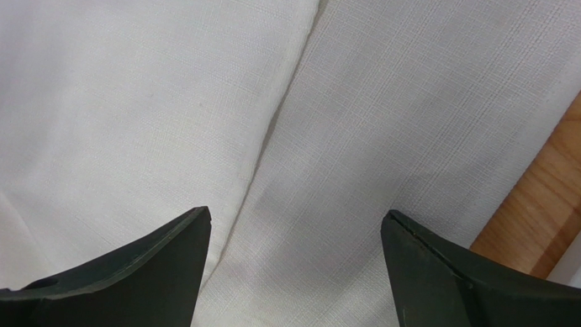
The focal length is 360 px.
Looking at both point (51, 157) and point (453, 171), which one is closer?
point (453, 171)

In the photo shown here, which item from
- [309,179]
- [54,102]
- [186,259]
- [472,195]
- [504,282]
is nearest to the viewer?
[504,282]

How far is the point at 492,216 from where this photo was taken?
13.5cm

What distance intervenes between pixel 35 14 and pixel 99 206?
13.7 centimetres

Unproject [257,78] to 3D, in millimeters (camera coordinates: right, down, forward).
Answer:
(-16, -41, 175)

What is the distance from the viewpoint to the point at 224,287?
0.186 meters

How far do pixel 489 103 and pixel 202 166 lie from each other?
135 millimetres

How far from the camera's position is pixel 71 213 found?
23.7cm

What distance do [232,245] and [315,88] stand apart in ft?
0.287

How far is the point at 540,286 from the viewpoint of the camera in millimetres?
67

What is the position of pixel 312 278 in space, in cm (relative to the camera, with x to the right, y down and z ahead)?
(1.0, 5.3, 16.6)

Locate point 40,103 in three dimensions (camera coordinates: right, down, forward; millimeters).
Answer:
(-168, -40, 247)

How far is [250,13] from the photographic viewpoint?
0.176 meters

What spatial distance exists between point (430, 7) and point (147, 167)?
16.3cm

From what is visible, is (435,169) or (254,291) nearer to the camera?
(435,169)

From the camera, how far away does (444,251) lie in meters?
0.093

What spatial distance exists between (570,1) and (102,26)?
0.754 ft

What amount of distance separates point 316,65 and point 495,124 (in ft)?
0.253

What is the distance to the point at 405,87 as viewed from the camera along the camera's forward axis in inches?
5.81

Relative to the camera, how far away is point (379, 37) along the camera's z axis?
0.497 ft

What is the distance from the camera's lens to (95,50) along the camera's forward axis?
0.727 feet

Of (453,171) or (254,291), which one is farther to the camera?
(254,291)

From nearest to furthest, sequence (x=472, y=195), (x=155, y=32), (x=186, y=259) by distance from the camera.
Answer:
1. (x=186, y=259)
2. (x=472, y=195)
3. (x=155, y=32)
